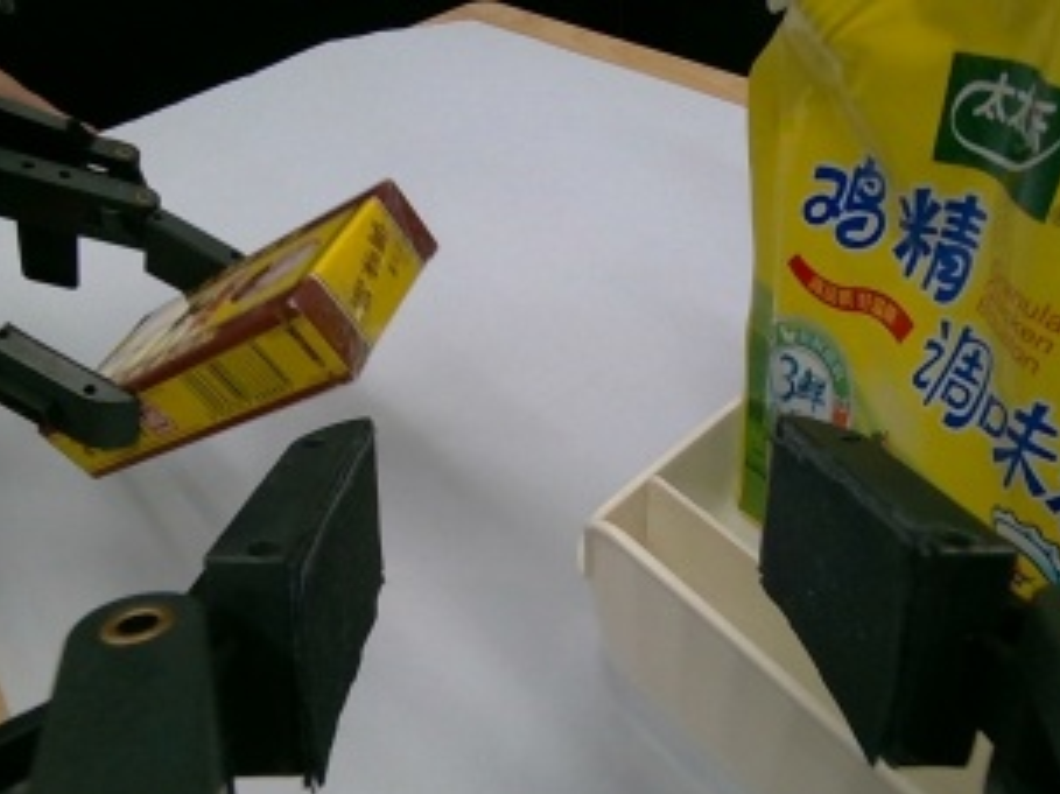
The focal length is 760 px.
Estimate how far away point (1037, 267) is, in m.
0.122
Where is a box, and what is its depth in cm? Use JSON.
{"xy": [257, 341], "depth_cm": 18.1}
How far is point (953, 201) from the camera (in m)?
0.145
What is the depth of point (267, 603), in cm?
6.8
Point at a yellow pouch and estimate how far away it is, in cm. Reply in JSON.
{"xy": [1002, 141], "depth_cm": 13.0}
